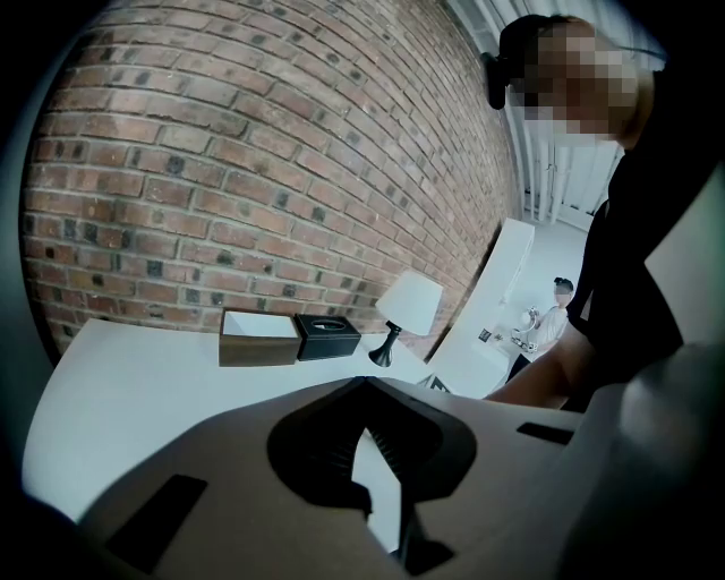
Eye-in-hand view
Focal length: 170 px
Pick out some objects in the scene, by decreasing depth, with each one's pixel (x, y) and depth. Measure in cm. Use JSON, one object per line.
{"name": "table lamp", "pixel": [411, 304], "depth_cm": 53.1}
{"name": "black tissue box", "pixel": [323, 337], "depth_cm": 48.1}
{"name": "brown wooden box", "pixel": [233, 351], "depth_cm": 32.9}

